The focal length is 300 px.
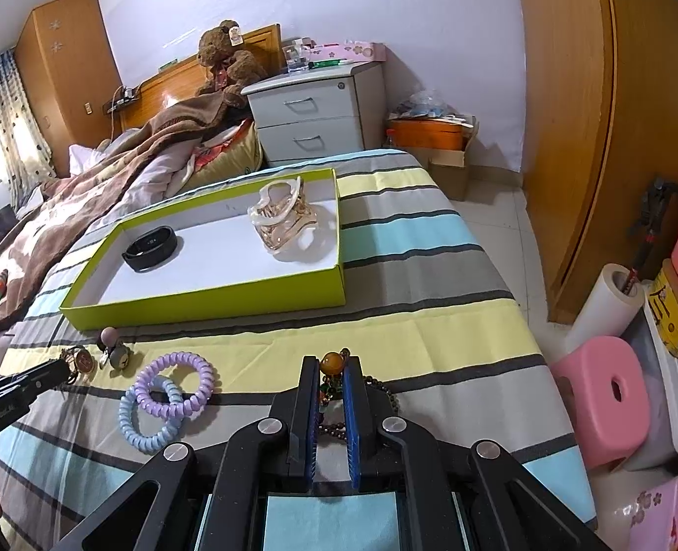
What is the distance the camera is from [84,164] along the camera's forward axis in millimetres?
1332

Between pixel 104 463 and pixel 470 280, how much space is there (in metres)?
0.279

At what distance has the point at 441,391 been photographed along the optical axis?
143 mm

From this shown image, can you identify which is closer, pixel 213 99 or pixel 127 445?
pixel 127 445

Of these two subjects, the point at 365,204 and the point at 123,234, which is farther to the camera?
the point at 123,234

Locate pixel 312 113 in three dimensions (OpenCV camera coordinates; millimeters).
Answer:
(-83, -532, 893)

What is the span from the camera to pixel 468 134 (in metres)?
0.984

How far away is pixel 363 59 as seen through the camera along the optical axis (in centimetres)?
94.3

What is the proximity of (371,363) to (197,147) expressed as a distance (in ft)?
3.364

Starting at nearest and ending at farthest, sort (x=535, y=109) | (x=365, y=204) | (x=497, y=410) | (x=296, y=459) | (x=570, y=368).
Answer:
(x=296, y=459)
(x=497, y=410)
(x=365, y=204)
(x=570, y=368)
(x=535, y=109)

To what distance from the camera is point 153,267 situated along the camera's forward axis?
26.8cm

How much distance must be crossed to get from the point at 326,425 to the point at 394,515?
5.6 cm

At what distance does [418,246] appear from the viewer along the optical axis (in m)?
0.229

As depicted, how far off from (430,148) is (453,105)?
0.294 m

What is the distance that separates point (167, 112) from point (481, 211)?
4.372ft

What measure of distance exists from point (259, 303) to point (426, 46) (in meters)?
1.310

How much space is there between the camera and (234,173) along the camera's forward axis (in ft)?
3.167

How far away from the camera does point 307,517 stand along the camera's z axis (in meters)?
0.106

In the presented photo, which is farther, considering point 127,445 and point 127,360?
point 127,360

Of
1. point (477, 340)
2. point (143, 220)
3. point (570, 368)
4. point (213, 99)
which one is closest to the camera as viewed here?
point (477, 340)

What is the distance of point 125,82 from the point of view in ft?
4.875

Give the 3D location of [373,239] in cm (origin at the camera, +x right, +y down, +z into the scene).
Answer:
(2.8, -2.9, 24.4)

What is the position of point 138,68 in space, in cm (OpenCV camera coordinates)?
(-135.6, -146.2, 138.9)
